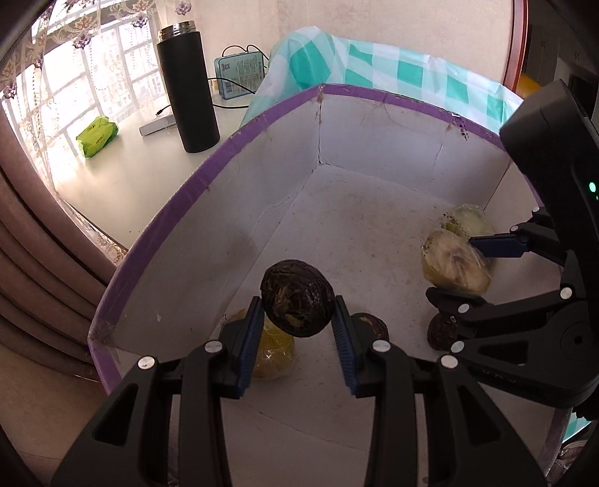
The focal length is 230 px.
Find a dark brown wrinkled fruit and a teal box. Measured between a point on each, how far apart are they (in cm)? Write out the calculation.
Dark brown wrinkled fruit: pixel (295, 288), depth ≈ 10.7 cm
Teal box: pixel (239, 75), depth ≈ 46.4 cm
Difference in the image plane ≈ 48.9 cm
Depth difference = 46.4 − 10.7 = 35.7 cm
Distance = √(difference in the image plane² + depth difference²) = √(48.9² + 35.7²) = 60.5 cm
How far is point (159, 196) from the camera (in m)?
0.275
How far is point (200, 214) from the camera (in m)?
0.138
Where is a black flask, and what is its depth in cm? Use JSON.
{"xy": [187, 86], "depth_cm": 24.2}
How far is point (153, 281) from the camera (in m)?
0.109
